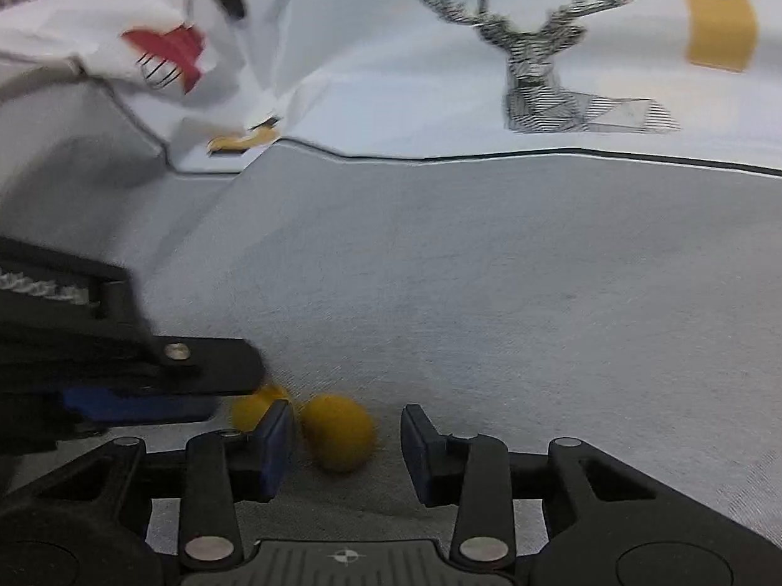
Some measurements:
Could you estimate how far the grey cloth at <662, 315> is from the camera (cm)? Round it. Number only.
17

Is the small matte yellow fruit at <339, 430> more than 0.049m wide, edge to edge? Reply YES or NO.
NO

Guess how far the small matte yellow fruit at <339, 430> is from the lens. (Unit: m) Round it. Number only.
0.16

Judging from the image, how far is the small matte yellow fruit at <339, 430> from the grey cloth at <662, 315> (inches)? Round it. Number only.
6

